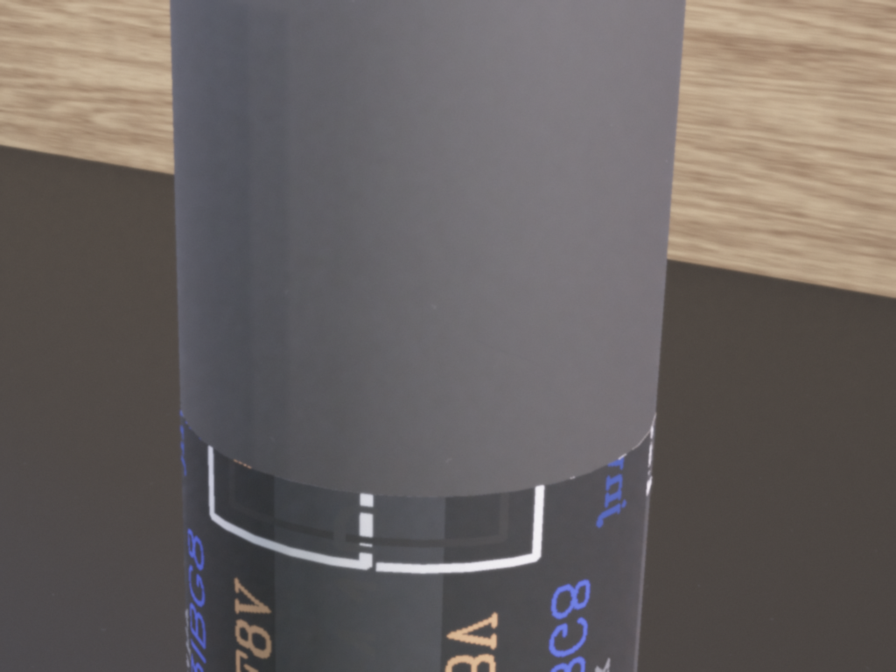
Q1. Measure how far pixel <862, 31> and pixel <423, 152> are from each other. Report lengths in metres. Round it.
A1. 2.78 metres.

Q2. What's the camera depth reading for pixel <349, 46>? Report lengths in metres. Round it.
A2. 0.26 metres.

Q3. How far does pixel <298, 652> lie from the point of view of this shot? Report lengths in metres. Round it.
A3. 0.30 metres.

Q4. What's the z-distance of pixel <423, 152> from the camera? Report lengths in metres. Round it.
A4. 0.26 metres.

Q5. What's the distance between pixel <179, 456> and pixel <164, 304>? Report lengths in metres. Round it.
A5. 0.63 metres.

